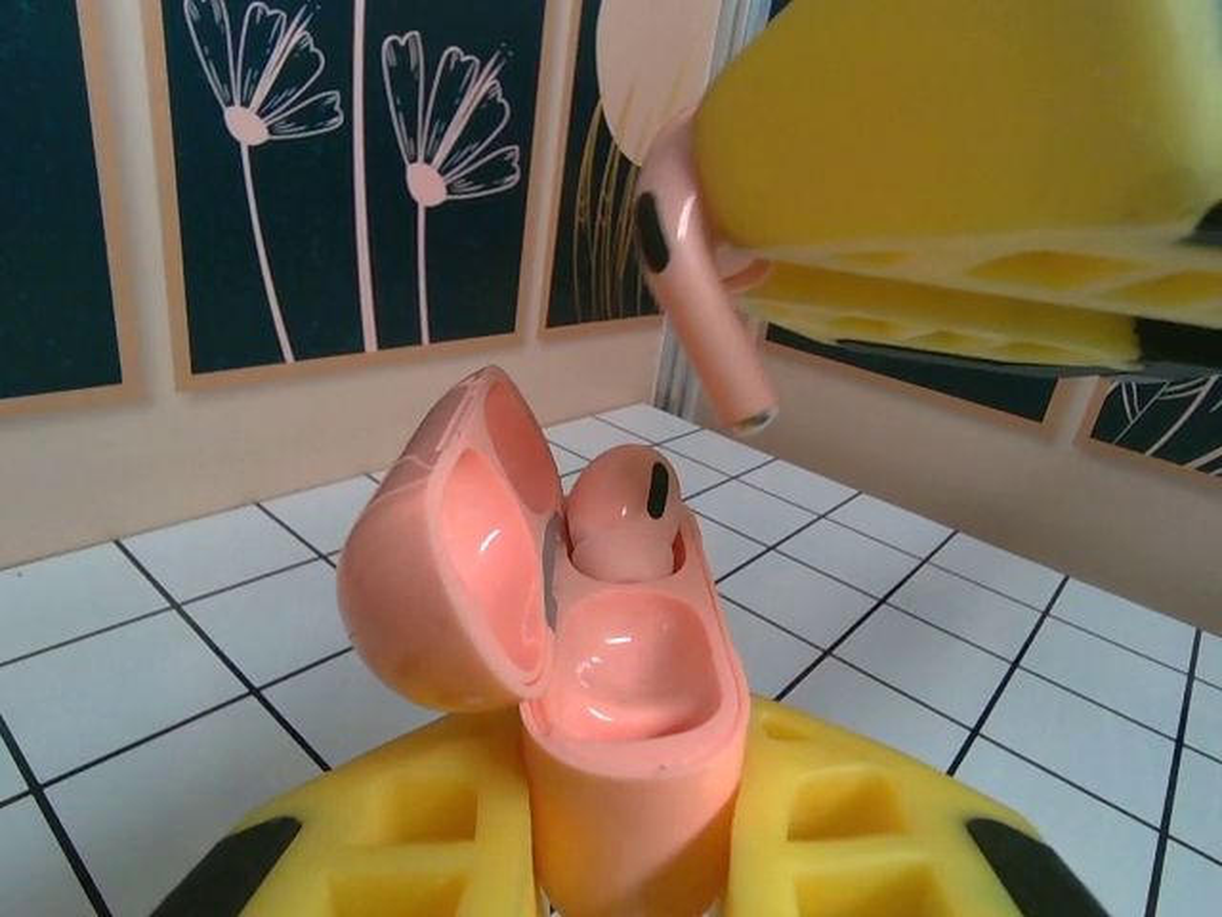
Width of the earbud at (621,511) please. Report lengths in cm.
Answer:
1.4 cm.
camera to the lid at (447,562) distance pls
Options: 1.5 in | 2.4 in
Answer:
2.4 in
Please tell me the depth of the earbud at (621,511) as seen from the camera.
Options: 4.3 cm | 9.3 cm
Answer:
9.3 cm
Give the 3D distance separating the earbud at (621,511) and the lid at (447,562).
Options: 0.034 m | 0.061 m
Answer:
0.034 m
